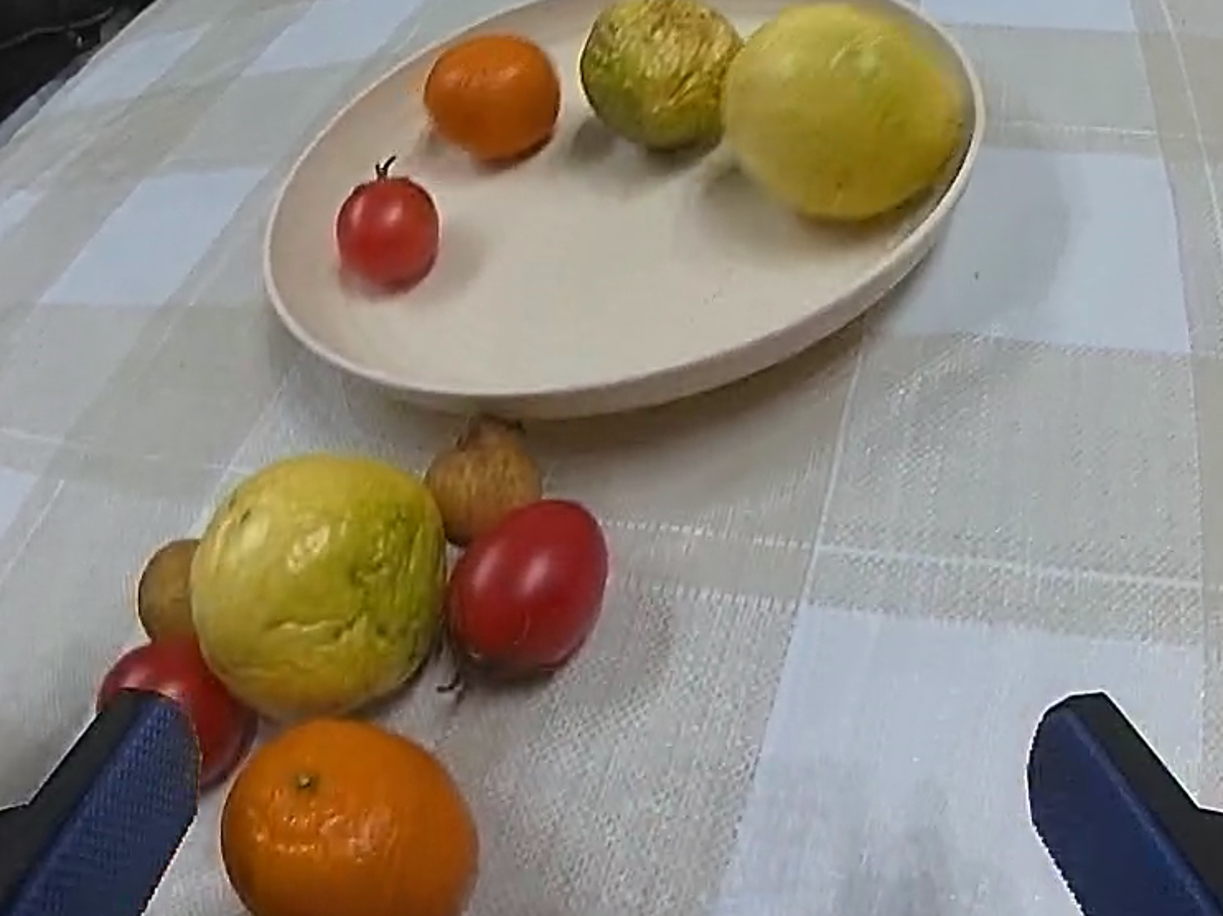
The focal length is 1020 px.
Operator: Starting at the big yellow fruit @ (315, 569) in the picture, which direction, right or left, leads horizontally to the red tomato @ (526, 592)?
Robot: right
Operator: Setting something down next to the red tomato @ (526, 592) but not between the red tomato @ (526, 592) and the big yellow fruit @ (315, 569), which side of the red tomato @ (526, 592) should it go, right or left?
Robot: right
